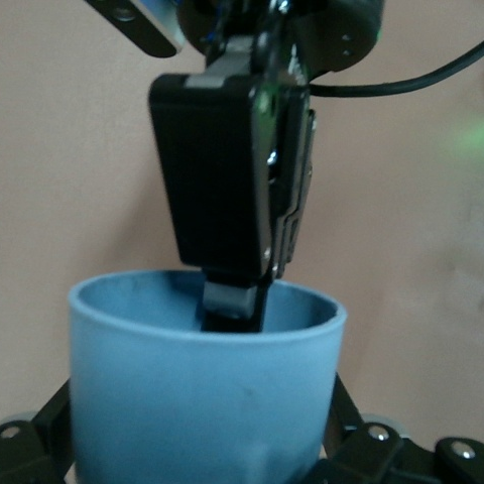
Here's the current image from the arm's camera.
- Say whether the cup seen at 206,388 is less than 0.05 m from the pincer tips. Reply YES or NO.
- NO
